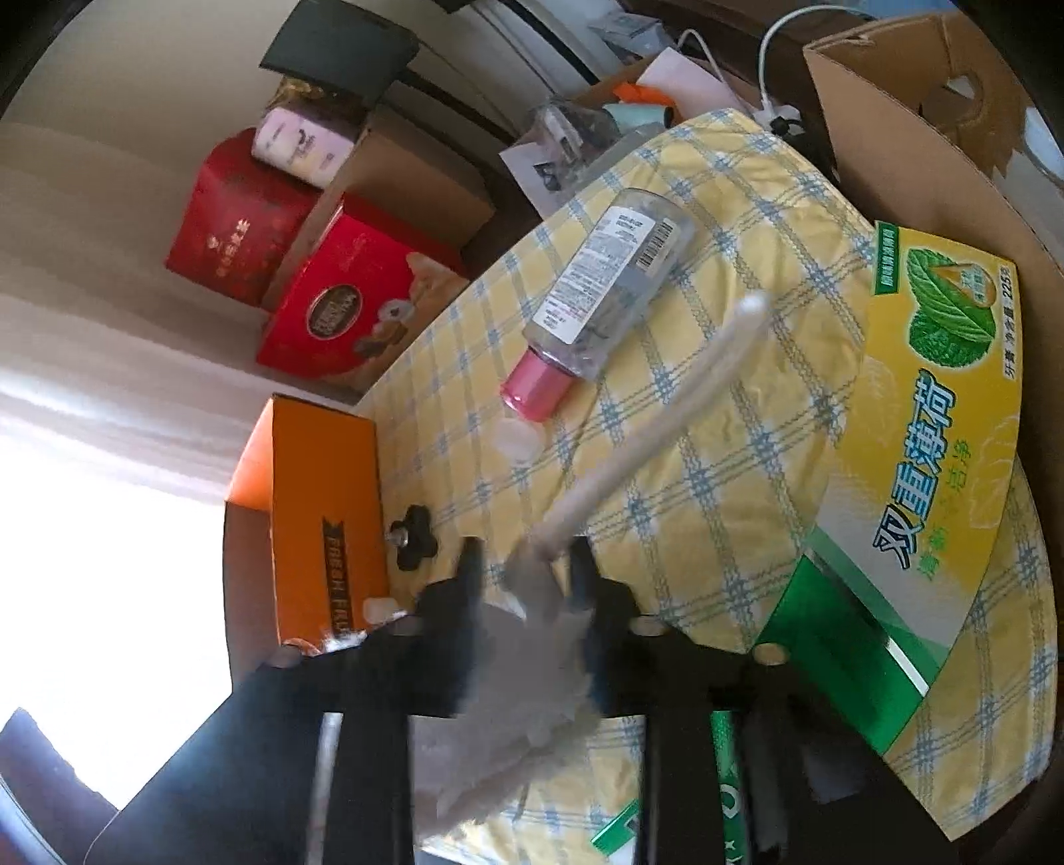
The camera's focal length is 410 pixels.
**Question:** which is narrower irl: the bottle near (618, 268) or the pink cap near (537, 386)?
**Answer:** the pink cap

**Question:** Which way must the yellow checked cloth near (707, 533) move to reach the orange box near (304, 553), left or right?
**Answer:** left

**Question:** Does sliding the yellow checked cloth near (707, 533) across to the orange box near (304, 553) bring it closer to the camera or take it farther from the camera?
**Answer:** farther

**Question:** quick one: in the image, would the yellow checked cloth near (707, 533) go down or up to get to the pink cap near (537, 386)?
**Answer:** up

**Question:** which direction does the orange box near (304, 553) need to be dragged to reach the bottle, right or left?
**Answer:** right

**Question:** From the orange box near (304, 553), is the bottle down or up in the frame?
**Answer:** up

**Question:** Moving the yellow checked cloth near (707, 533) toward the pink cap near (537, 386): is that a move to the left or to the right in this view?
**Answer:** left

